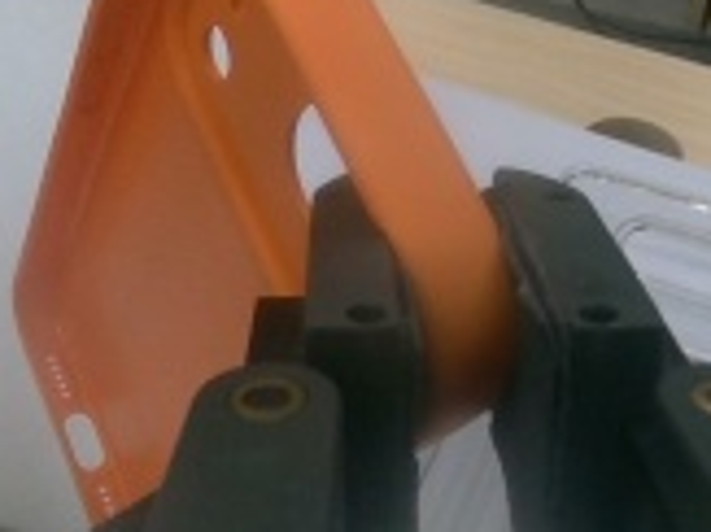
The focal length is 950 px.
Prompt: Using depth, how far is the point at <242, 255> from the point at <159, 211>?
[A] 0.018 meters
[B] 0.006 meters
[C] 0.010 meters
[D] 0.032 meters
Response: [D]

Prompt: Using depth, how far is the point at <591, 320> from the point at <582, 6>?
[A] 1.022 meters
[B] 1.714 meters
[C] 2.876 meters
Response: [B]

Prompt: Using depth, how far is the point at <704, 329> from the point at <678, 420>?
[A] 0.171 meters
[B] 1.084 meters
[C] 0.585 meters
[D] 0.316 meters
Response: [D]

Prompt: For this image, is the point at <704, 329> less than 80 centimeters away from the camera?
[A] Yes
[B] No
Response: [A]

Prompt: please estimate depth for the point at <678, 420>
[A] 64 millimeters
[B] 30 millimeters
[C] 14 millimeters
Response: [A]

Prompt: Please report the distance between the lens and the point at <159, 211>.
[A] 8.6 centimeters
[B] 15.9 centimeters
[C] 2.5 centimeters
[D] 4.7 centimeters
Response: [B]

